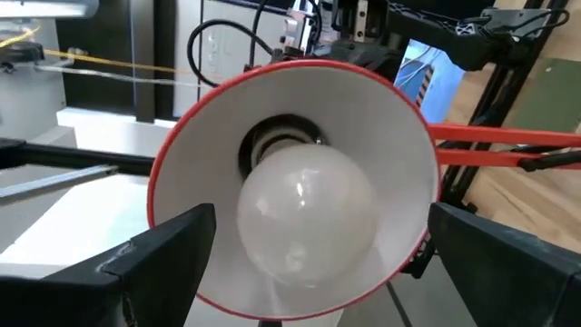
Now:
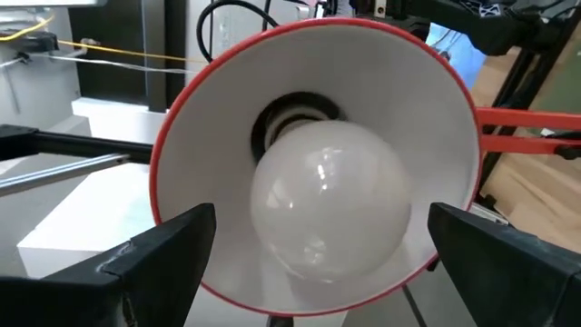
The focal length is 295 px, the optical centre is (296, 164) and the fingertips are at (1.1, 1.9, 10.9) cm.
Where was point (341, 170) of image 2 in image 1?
[317, 189]
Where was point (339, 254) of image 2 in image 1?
[318, 261]
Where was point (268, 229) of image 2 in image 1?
[253, 239]
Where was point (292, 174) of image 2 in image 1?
[275, 191]
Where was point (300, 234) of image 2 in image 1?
[281, 244]
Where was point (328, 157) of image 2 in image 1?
[305, 178]
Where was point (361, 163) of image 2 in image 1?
[335, 182]
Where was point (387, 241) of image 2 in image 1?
[358, 249]
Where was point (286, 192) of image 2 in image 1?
[269, 206]
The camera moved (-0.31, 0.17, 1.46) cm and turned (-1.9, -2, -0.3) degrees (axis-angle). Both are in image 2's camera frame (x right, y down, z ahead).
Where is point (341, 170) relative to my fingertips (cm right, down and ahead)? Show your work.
Same point in image 1: (317, 189)
Lens distortion: small
Without the rotation = (317, 189) rotated by (1.9, 2, 0.3) degrees = (327, 179)
Disparity in x = 327 - 341 = -14 px
Pixels from centre = 327 - 296 = 31 px
Depth = (focal length * move right - pixels from centre * move ahead) / disparity = (295 * (-0.31) - 31 * 1.46) / (-14) = (-91.45 - 45.26) / (-14) = -136.71 / (-14) = 9.8 cm
Right of the camera = (x - centre x) * depth / focal length = (341 - 296) * 9.8 / 295 = 1.5 cm
Down from the camera = (y - centre y) * depth / focal length = (170 - 164) * 9.8 / 295 = 0.2 cm
Offset = (right, down, depth) - fingertips = (1.5, 0.2, 9.8) - (1.1, 1.9, 10.9) = (0.4, -1.7, -1.1) cm
Between the fingers? no
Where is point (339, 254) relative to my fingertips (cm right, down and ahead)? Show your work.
Same point in image 1: (318, 261)
Lens distortion: small, but the shift is too small to rely on once the turn is undone
Depth by eye ≈ 10.5 cm
Right of the camera = (x - centre x) * depth / focal length = (339 - 296) * 10.5 / 295 = 1.5 cm
Down from the camera = (y - centre y) * depth / focal length = (254 - 164) * 10.5 / 295 = 3.2 cm
Offset = (right, down, depth) - fingertips = (1.5, 3.2, 10.5) - (1.1, 1.9, 10.9) = (0.4, 1.3, -0.4) cm
Between the fingers? maybe
